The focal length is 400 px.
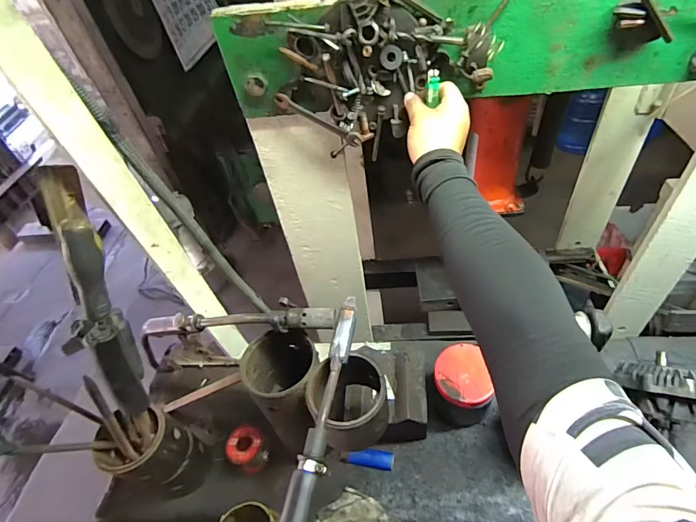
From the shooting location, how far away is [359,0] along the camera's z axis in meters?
0.407

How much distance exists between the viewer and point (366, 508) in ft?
1.829

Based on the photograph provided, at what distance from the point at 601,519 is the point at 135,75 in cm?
190.1

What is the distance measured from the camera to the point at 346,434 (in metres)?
0.422

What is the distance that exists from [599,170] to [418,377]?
71.0cm

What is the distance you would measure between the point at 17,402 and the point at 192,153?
1535mm

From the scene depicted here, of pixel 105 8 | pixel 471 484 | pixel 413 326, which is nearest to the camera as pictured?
pixel 471 484

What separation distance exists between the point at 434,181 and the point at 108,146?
1.066 feet

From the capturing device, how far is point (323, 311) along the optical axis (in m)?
0.477

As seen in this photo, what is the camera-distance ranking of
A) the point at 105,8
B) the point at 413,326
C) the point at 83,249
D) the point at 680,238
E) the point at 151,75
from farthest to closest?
1. the point at 151,75
2. the point at 105,8
3. the point at 413,326
4. the point at 680,238
5. the point at 83,249

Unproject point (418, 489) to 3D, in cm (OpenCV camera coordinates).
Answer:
(10.4, 32.9, 56.5)

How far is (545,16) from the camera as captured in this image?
428 millimetres

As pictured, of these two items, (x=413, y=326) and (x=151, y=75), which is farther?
(x=151, y=75)

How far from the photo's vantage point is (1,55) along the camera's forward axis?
325 mm

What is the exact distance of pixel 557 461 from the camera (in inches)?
9.29

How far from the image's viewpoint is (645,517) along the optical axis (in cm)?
19.6

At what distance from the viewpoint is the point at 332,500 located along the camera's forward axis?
1.876 feet

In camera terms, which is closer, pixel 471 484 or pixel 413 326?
pixel 471 484

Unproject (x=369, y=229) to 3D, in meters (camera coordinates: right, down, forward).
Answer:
(0.065, -0.087, 1.087)

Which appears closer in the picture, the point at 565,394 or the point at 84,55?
the point at 565,394

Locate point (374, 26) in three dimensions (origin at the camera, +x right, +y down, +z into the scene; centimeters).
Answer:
(2.9, -24.9, 42.0)

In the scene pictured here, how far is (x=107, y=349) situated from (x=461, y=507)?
1.600ft

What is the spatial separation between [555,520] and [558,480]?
2.3cm
